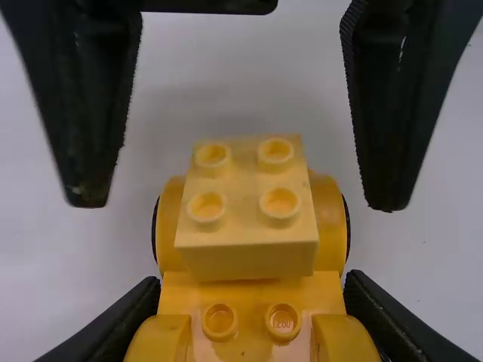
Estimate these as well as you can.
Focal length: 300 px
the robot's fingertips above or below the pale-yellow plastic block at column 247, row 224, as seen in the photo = below
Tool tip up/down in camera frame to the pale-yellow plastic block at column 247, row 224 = up
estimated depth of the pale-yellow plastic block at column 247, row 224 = 0.07 metres
